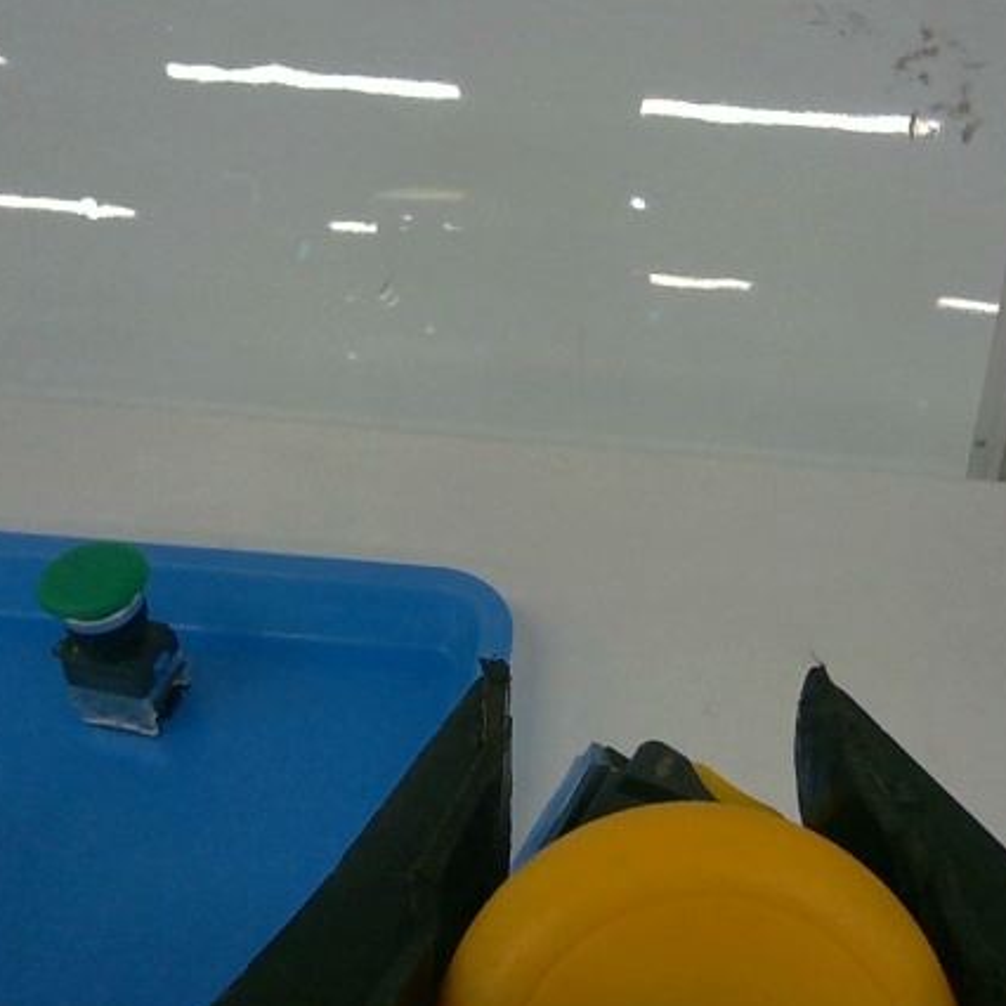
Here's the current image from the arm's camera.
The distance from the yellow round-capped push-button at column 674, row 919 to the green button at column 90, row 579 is 32.9cm.
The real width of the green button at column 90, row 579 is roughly 3.8cm.
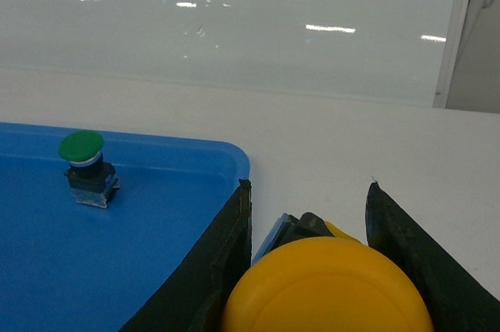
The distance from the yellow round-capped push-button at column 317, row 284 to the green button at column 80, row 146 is 32.7cm.
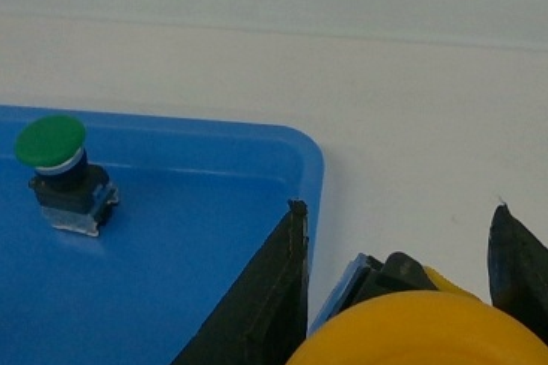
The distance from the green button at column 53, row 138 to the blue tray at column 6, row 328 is 10.8cm.
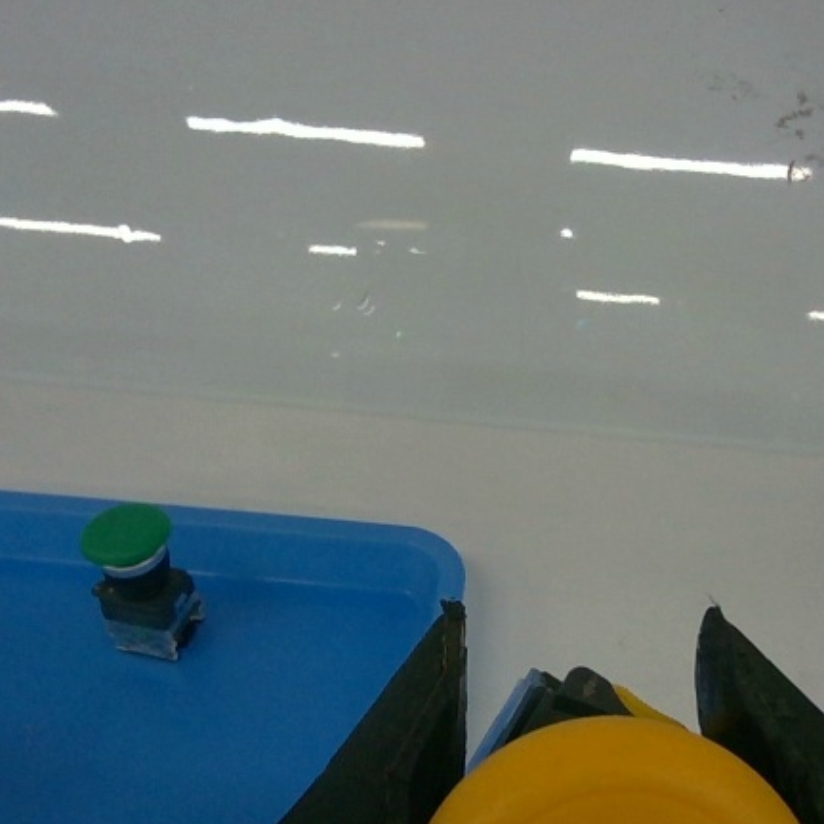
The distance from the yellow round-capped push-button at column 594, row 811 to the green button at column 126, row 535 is 32.7cm.
